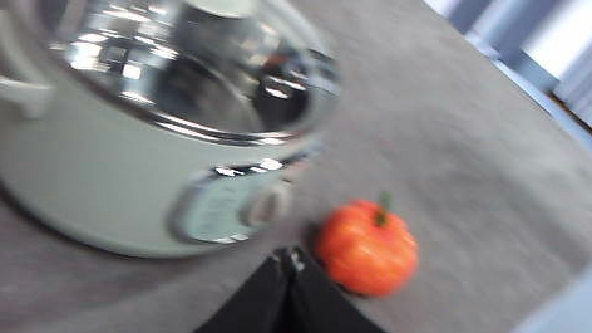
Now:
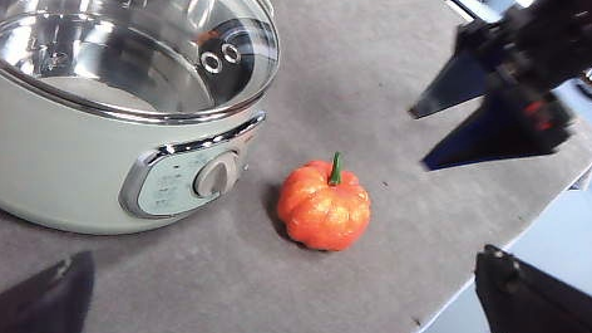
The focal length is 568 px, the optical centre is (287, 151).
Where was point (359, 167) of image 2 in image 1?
[401, 214]
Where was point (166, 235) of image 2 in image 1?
[203, 264]
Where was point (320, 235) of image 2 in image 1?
[362, 278]
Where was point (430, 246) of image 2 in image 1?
[473, 304]
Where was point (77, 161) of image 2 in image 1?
[130, 175]
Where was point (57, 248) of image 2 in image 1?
[92, 268]
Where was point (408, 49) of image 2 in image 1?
[451, 102]
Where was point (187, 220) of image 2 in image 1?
[228, 250]
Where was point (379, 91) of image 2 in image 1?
[422, 140]
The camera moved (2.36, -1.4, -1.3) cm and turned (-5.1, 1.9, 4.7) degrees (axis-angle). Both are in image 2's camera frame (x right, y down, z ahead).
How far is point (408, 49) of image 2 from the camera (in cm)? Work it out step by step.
Match in image 1: (451, 102)
Lens distortion: small
Corrected for the turn = (451, 102) rotated by (5.1, -1.9, -4.7) degrees = (426, 39)
Disparity in x = 426 - 408 = 18 px
Pixels from centre = 426 - 287 = 139 px
Depth = (focal length * move right - pixels from centre * move ahead) / disparity = (568 * 2.36 - 139 * (-1.3)) / 18 = (1340.48 - (-180.7)) / 18 = 1521.18 / 18 = 84.5 cm
